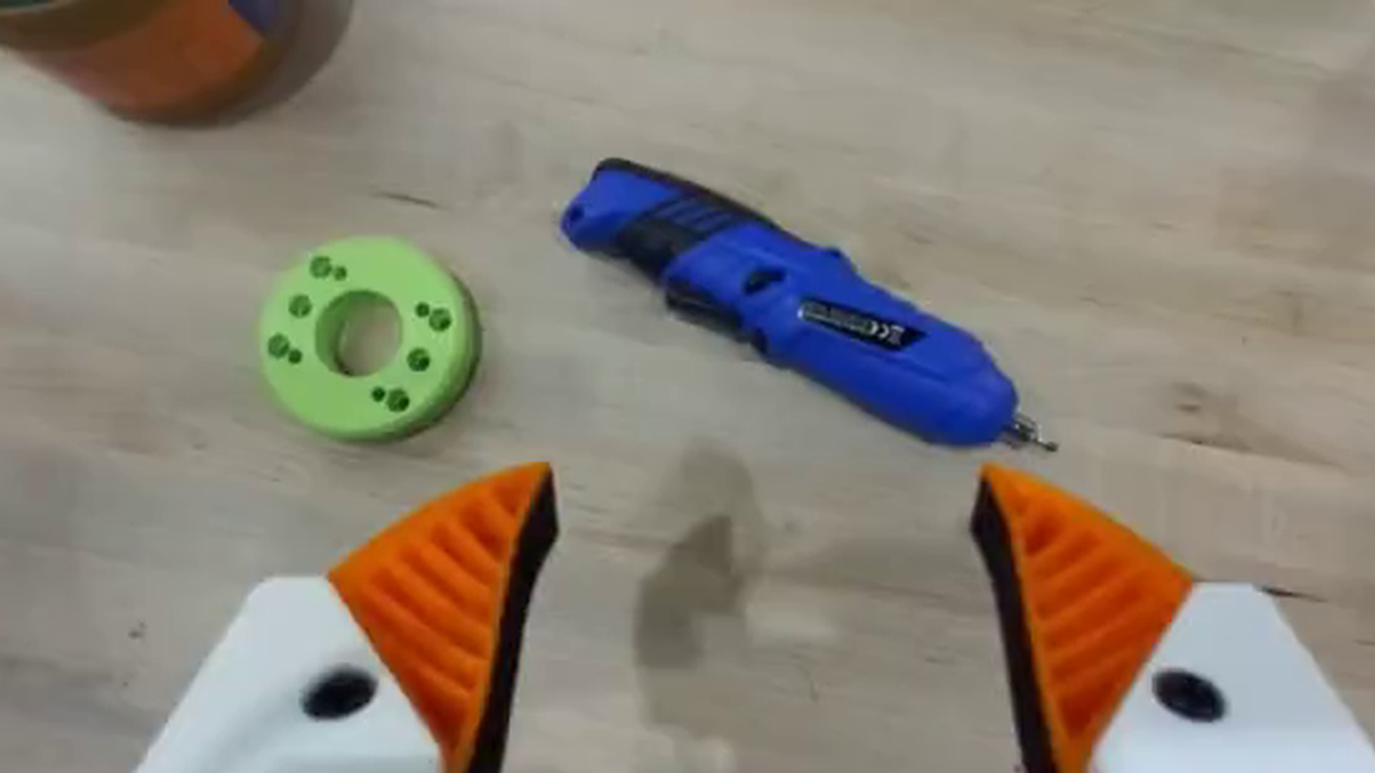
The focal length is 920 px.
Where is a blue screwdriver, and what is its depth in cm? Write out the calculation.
Location: (791, 307)
Opposite edges: (782, 368), (842, 255)
Size in the image = √((842 - 782)² + (368 - 255)²) = 128 px
Physical size ≈ 5.1 cm
Depth = focal length × physical size / size in the image = 920 × 5.1 / 128 = 36.7 cm
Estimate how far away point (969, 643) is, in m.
0.410
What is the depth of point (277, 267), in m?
0.399
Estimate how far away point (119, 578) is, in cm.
40.3
